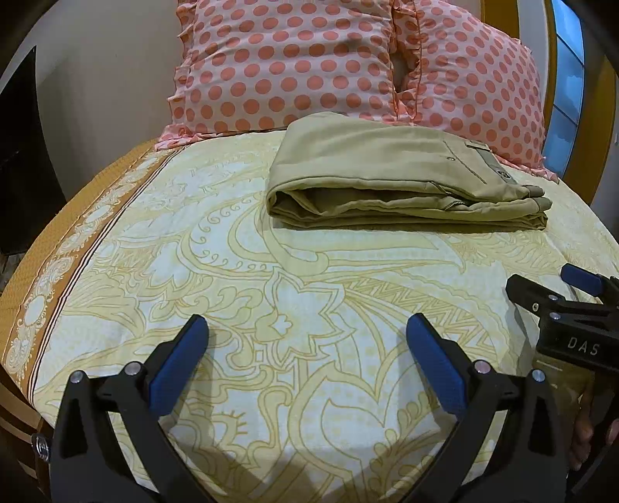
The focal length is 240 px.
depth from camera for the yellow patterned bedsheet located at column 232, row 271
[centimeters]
Approximately 14.0 centimeters.
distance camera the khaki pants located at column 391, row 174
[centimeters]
I'd say 16.7 centimeters.
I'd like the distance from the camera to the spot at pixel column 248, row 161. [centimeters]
Close to 26.9 centimeters.
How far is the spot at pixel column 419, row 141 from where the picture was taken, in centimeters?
The camera is 27.3 centimeters from the spot at pixel column 419, row 141.
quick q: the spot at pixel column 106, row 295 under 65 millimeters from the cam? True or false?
false
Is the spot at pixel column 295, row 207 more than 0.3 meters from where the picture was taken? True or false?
false
